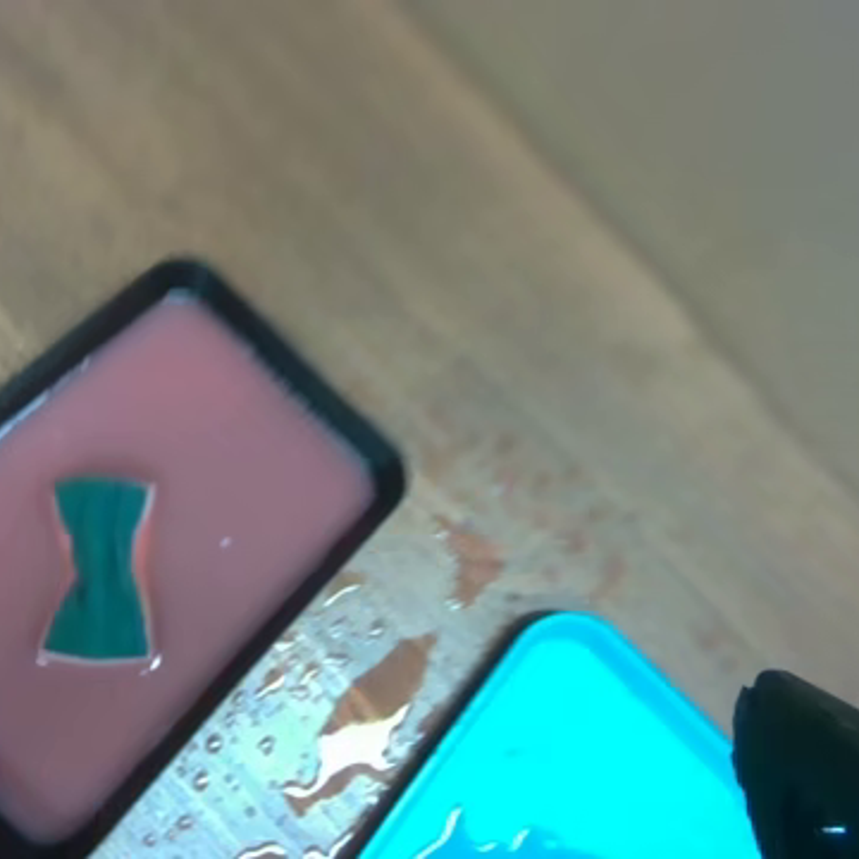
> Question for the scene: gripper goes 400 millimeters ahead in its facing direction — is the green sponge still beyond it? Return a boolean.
false
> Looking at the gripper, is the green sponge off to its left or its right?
left
